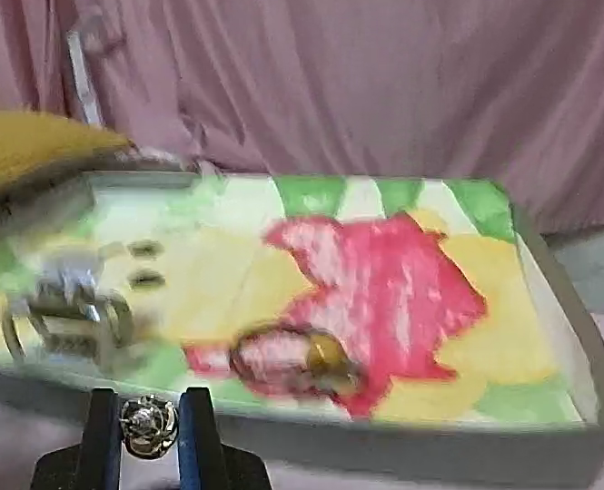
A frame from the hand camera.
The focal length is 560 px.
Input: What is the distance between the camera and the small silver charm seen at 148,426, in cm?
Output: ~11.2 cm
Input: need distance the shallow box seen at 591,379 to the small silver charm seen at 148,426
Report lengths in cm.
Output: ~20.3 cm
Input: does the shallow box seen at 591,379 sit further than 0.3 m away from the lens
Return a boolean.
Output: false
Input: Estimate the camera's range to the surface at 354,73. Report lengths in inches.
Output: ~50.2 in
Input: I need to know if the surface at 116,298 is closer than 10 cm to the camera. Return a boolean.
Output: false
